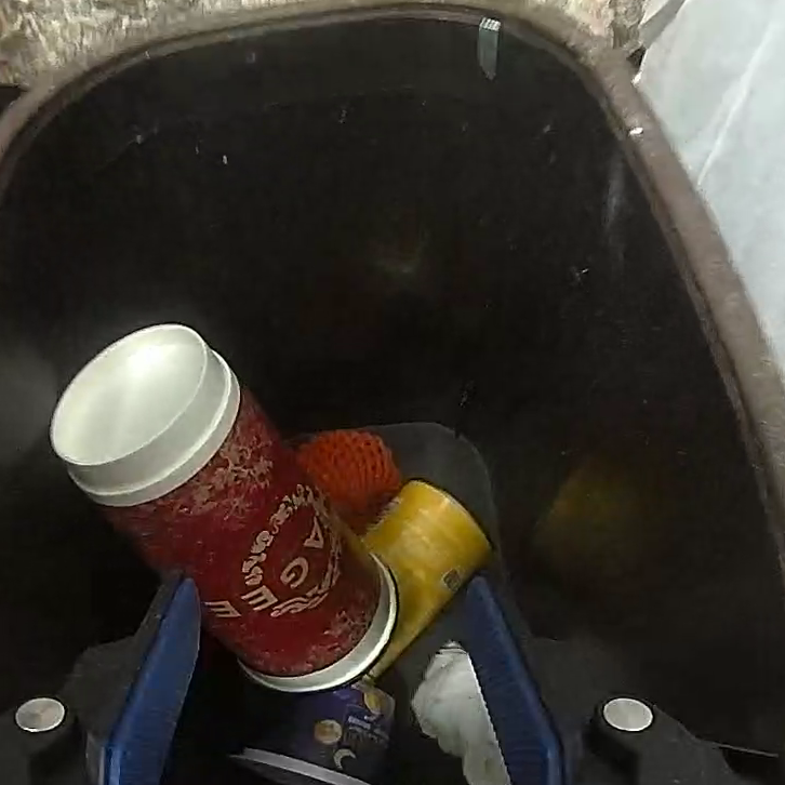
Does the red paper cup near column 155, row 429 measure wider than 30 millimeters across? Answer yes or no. yes
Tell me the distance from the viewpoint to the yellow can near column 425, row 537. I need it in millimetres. The depth is 347 millimeters.
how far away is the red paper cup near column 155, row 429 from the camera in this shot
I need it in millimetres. 195 millimeters.
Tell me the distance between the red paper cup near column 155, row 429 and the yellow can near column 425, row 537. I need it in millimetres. I'd say 193 millimeters.
